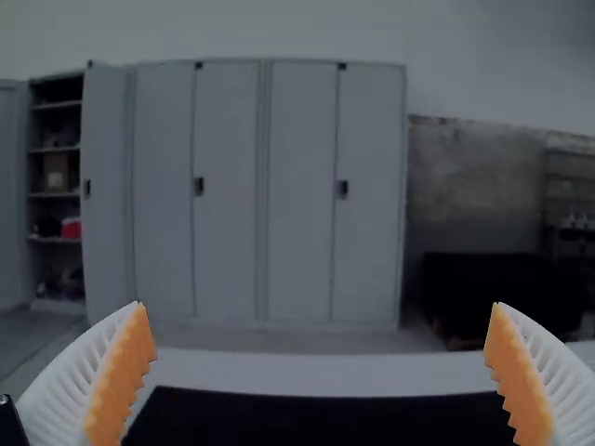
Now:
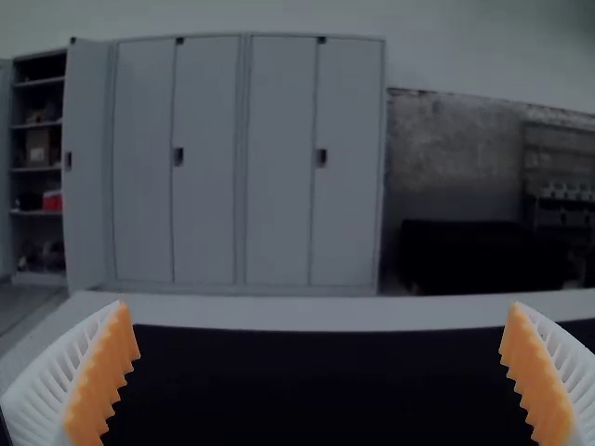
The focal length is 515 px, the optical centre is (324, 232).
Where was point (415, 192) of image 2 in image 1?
[436, 223]
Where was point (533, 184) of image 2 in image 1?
[553, 214]
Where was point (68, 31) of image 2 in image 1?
[82, 53]
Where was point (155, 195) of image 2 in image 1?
[175, 225]
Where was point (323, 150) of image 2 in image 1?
[345, 182]
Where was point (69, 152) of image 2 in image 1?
[87, 180]
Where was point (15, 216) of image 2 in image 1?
[33, 242]
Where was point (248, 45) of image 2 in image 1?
[268, 72]
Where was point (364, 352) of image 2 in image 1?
[384, 418]
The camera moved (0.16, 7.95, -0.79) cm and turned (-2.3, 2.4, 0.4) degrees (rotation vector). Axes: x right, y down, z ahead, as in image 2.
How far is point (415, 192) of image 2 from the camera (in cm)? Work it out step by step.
In image 1: (436, 223)
Lens distortion: small
With the camera's turn undone = (436, 223) rotated by (2.3, -2.4, -0.4) degrees = (414, 202)
Parallax in y = 202 - 192 = 10 px
Pixels from centre = 202 - 232 = -30 px
Depth = (focal length · move down - pixels from centre · move ahead) / parallax = (515 · 7.95 - (-30) · (-0.79)) / 10 = (4094.25 - 23.7) / 10 = 4070.55 / 10 = 407.1 cm
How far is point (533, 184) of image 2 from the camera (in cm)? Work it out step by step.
In image 1: (553, 214)
Lens distortion: too large to triangulate
Depth ≈ 409.4 cm
